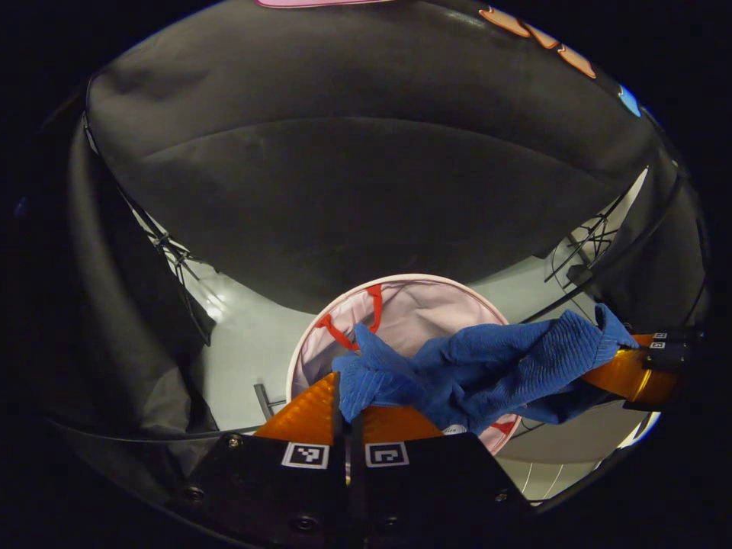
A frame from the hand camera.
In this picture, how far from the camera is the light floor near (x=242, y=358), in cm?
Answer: About 62.3 cm.
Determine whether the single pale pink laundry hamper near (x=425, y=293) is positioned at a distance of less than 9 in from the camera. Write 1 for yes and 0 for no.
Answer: 0
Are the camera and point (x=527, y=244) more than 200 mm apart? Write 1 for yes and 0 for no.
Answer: 1
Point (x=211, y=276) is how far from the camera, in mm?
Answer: About 828 mm.
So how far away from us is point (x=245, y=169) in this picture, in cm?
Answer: About 31.5 cm.
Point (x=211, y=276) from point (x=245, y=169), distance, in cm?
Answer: About 69.4 cm.
